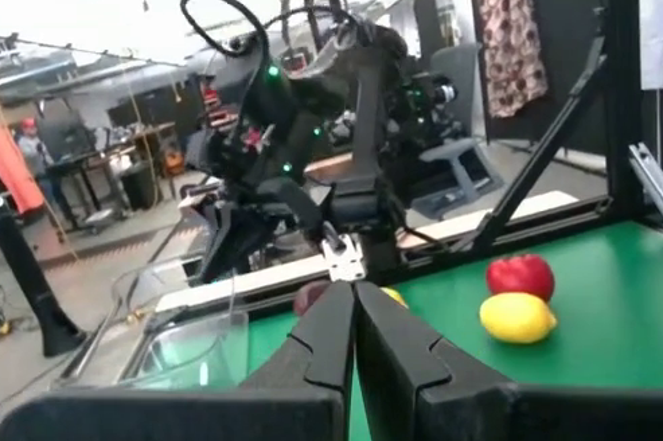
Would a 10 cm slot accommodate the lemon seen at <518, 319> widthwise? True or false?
True
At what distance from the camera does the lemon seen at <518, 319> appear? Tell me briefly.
Around 42.7 cm.
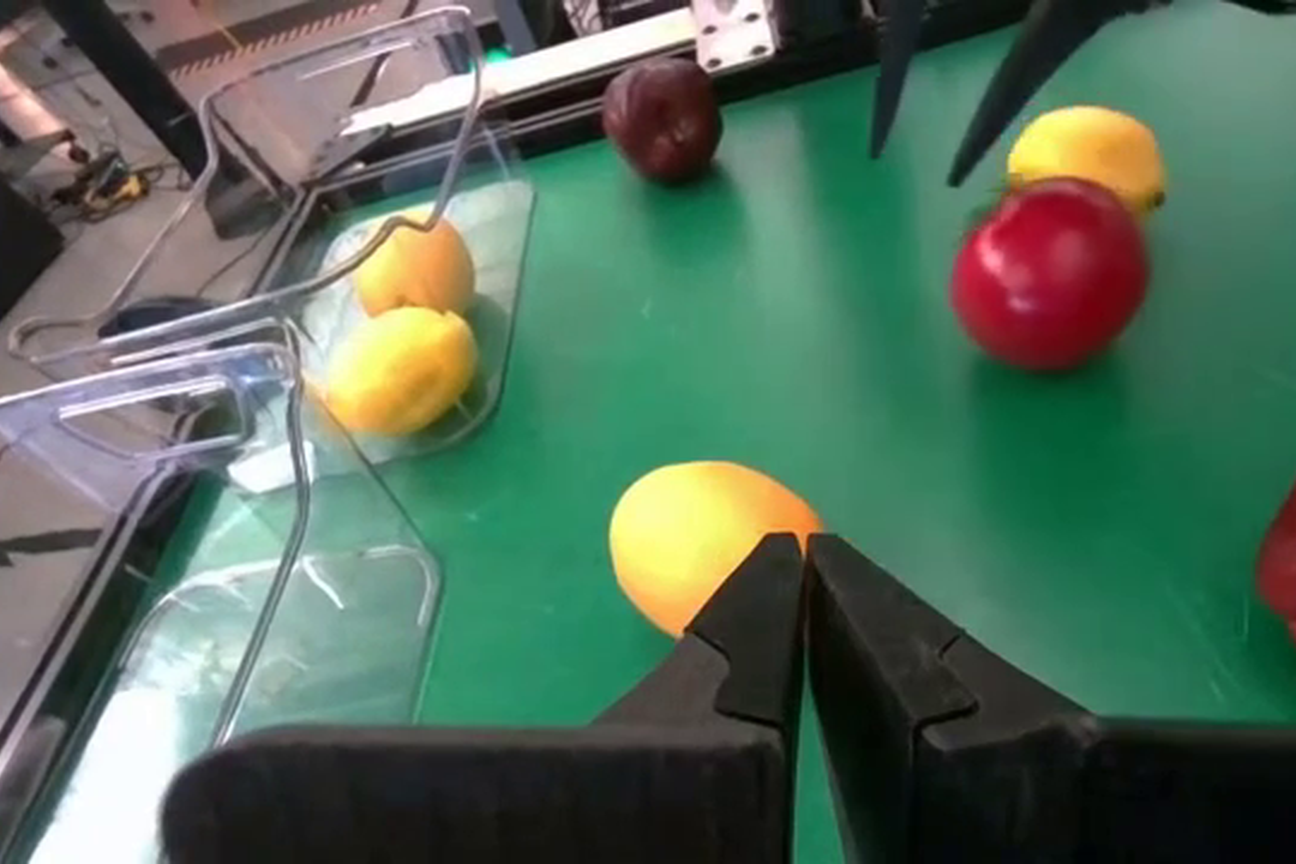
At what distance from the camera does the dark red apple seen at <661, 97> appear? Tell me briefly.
Around 42.0 cm.
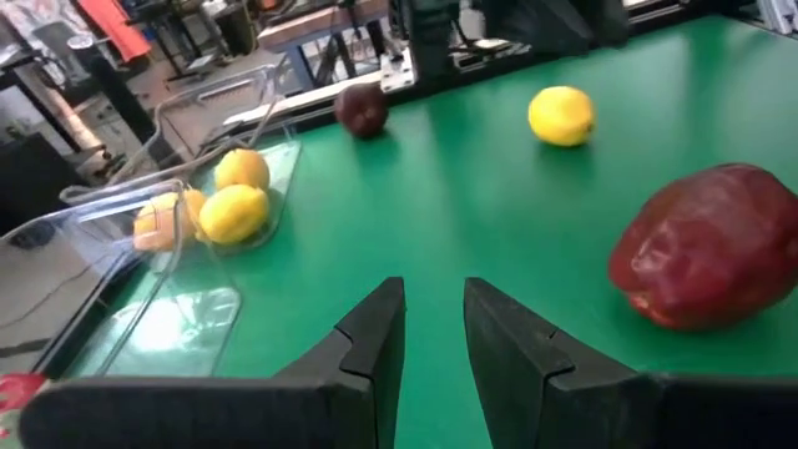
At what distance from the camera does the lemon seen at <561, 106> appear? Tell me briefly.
Around 36.1 cm.
